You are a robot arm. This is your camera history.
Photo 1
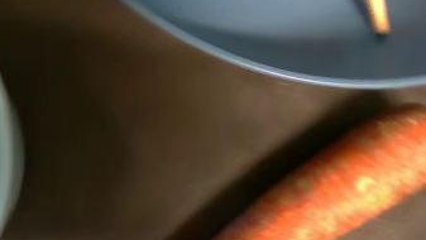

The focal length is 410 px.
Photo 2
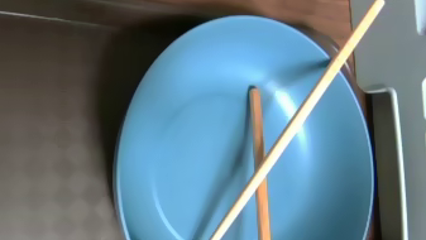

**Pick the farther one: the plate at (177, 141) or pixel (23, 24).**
plate at (177, 141)

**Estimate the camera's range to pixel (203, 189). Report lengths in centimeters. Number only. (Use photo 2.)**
28.9

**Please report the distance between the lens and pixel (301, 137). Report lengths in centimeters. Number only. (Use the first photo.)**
16.1

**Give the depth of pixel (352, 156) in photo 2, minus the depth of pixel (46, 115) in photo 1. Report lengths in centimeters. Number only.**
17.6

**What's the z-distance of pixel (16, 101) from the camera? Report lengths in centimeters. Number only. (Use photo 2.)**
22.7

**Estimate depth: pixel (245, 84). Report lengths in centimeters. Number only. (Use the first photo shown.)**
15.9

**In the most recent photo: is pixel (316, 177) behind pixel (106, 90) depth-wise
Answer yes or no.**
yes

